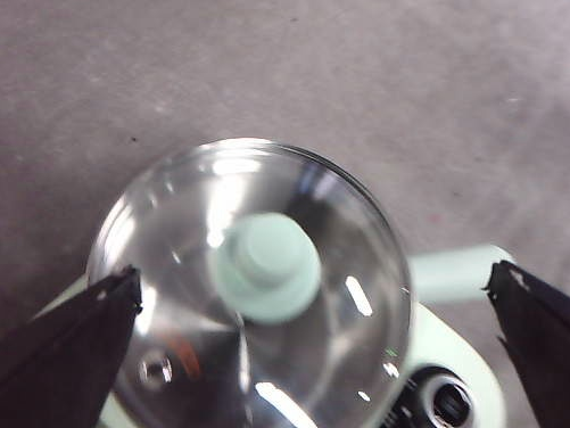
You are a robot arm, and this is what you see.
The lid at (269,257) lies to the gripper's left.
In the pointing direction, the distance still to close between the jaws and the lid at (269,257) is 8.4 centimetres.
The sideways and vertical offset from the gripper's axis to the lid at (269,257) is 2.1 centimetres to the left and 4.6 centimetres down.
